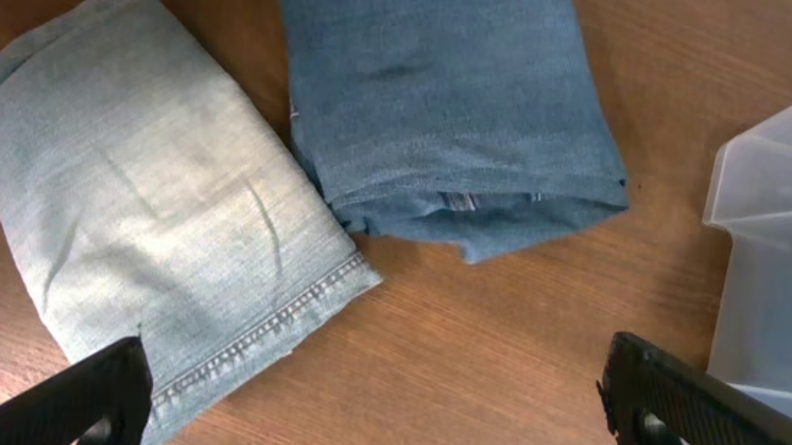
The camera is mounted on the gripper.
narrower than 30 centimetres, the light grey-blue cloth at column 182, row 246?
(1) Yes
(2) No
(1)
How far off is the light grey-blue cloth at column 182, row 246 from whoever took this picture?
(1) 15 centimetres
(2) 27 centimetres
(2)
